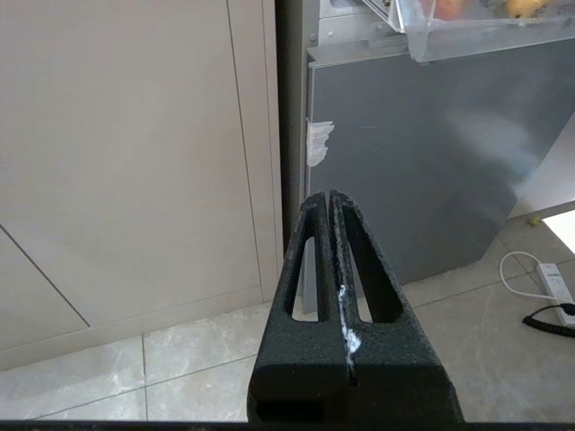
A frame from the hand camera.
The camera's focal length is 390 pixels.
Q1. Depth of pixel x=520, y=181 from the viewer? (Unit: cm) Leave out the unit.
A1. 99.9

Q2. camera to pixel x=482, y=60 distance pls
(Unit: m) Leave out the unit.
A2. 0.657

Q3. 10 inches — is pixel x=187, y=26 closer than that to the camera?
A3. no

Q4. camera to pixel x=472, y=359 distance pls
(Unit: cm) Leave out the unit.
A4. 108.0

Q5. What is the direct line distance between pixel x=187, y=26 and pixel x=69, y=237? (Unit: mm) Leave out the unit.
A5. 476

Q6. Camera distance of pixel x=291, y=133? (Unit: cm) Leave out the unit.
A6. 75.4

